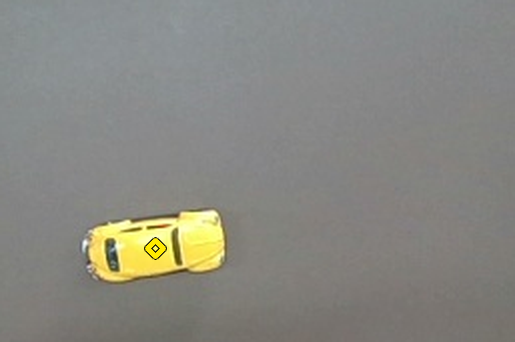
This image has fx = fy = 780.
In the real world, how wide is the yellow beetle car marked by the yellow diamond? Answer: Around 5 centimetres across.
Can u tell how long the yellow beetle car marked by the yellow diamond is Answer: Approximately 11 centimetres.
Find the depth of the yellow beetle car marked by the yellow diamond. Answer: It's about 59 centimetres away.
